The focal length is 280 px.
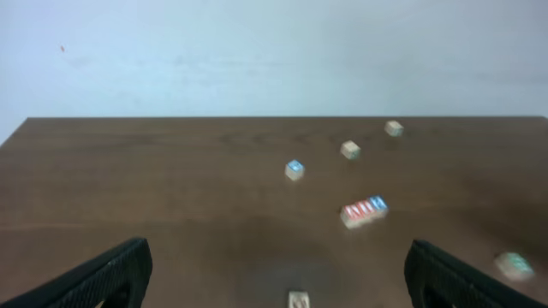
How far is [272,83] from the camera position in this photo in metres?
0.786

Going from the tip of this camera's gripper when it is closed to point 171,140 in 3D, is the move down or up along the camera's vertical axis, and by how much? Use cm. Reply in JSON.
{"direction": "up", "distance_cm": 6.9}

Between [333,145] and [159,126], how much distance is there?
0.473m

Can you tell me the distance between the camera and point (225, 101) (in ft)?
2.652

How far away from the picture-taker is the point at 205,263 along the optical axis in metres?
0.482

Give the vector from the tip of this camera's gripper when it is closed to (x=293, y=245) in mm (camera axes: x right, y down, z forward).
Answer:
(33, 137, 423)

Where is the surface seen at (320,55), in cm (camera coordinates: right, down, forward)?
(12.0, -26.6, 74.6)

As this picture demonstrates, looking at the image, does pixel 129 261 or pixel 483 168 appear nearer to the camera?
pixel 129 261

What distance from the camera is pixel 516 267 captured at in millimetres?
486

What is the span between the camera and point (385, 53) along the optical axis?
0.759 metres

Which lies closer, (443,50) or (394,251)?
(394,251)

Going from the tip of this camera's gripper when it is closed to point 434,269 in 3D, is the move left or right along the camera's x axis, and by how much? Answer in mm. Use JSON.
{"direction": "right", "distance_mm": 46}

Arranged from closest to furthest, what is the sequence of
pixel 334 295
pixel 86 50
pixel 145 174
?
pixel 334 295 → pixel 145 174 → pixel 86 50

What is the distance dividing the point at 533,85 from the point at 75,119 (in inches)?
54.19

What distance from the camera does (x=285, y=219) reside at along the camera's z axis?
1.838 feet

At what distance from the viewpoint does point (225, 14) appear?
0.661 m

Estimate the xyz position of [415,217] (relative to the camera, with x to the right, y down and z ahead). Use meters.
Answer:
(0.294, 0.134, 0.583)

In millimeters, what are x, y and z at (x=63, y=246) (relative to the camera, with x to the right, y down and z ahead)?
(-375, 164, 486)

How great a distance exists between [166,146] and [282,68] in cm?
36.9

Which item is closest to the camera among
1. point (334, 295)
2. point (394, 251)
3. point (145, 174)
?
point (334, 295)

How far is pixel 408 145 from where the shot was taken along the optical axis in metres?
0.762

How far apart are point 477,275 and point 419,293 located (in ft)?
0.078

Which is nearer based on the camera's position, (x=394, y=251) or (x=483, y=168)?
(x=394, y=251)

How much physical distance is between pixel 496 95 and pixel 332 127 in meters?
0.558

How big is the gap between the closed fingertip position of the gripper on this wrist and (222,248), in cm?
44.2

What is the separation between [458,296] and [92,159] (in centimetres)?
74.9

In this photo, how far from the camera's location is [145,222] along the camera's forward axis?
1.753ft
